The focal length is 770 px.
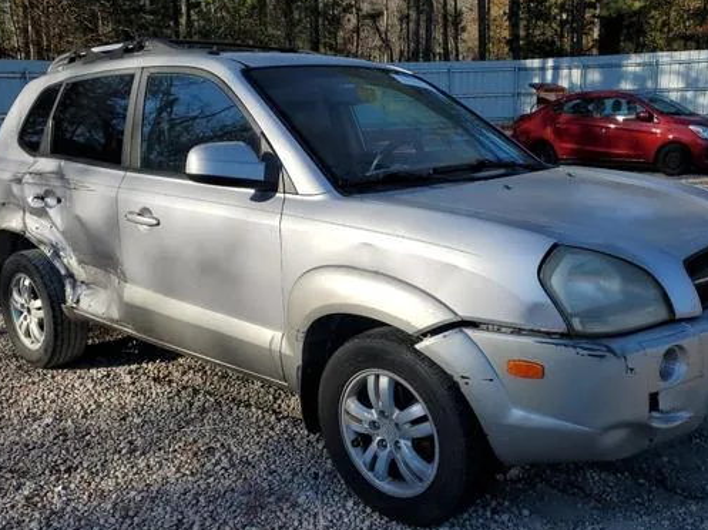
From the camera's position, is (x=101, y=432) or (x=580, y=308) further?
(x=101, y=432)

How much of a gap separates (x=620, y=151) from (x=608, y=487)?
1187cm

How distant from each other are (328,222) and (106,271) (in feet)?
5.29

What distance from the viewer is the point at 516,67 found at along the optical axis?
25791 mm

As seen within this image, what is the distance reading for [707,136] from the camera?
1292cm

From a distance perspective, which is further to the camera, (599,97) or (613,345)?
(599,97)

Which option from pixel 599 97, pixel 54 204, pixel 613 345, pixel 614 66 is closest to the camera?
pixel 613 345

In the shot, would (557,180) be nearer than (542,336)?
No

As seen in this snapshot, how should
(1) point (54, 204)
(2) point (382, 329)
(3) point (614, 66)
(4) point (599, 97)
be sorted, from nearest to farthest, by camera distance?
(2) point (382, 329) → (1) point (54, 204) → (4) point (599, 97) → (3) point (614, 66)

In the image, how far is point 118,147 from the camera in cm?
406

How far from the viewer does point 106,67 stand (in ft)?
14.1

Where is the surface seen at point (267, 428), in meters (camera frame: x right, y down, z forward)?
(-0.43, 0.82, 3.84)

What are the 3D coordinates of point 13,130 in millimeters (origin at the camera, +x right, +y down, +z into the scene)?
(-2137, -844, 4918)

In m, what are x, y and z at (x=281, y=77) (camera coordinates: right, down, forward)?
(-0.34, -0.87, 3.61)

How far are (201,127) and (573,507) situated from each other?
236cm

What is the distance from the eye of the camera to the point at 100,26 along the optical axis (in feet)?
81.9

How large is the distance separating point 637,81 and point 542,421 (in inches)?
943

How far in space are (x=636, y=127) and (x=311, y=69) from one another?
1132cm

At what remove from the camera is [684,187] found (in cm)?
371

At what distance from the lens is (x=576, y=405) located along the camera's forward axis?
8.09 ft

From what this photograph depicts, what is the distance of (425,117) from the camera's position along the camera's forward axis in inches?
155

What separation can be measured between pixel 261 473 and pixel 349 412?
0.65 m

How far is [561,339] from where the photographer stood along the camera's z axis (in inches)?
96.8
